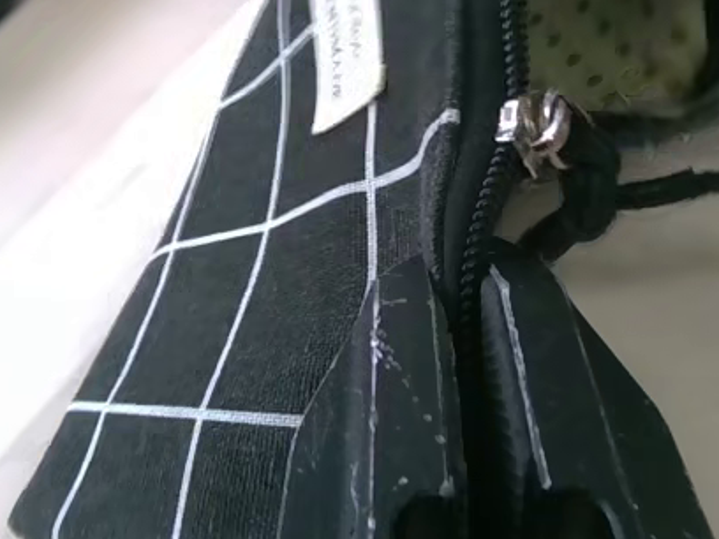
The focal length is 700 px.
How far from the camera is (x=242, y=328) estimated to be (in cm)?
13.6

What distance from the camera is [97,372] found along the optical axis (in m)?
0.165

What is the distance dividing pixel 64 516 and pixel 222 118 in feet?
0.350

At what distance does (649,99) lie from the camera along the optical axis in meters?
0.134

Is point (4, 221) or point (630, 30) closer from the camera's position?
point (630, 30)

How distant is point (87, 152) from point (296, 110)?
0.326 ft

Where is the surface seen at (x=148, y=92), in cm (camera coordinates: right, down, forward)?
(-6.9, -5.9, 23.2)

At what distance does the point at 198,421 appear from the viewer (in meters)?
0.132

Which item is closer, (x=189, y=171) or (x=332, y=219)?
(x=332, y=219)

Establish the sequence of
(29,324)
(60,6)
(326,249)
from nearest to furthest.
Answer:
(326,249), (29,324), (60,6)

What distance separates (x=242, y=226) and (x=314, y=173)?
28mm

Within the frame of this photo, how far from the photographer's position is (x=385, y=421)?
0.062 metres

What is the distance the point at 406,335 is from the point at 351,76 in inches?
3.08

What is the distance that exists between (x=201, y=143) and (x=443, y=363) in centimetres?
15.1

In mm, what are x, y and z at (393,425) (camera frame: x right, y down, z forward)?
(3, 13, 61)

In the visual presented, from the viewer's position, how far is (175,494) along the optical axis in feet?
0.419

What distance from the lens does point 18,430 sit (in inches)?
6.57

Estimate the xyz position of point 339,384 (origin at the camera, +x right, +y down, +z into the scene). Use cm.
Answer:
(-0.2, 1.1, 6.9)

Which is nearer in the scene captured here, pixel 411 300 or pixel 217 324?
pixel 411 300

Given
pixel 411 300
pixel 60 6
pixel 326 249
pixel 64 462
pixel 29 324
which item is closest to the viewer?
pixel 411 300

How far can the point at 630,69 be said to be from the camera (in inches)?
5.26

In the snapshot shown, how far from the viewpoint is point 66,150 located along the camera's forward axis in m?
0.228
